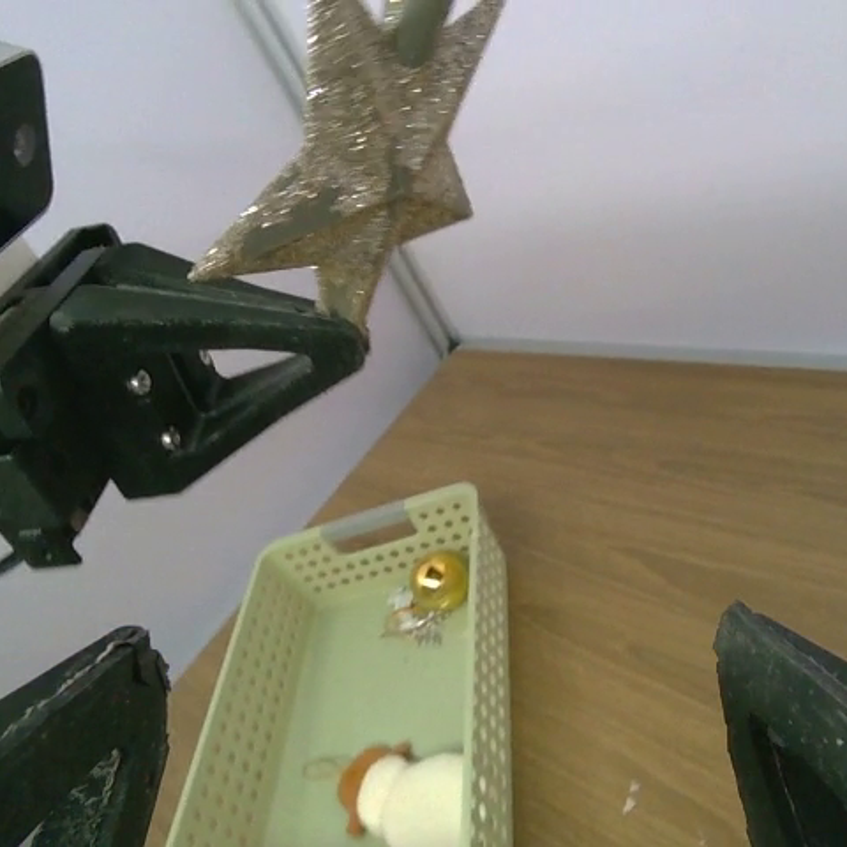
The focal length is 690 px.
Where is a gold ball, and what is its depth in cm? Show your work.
Location: (440, 577)
Edge pixels: (438, 553), (438, 611)
Span in the image = 611 - 553 = 58 px
True span: about 4.6 cm
Distance from the camera = focal length * true span / span in the image = 690 * 4.6 / 58 = 54.7 cm
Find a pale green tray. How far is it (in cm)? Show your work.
Location: (314, 687)
Edge pixels: (224, 665), (507, 665)
Span in the image = 507 - 224 = 283 px
True span: about 21.4 cm
Distance from the camera = focal length * true span / span in the image = 690 * 21.4 / 283 = 52.2 cm
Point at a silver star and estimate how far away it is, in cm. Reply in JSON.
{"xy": [373, 180], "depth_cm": 16.1}
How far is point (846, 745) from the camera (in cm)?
6.7
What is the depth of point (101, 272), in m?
0.201
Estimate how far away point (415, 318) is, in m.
0.891
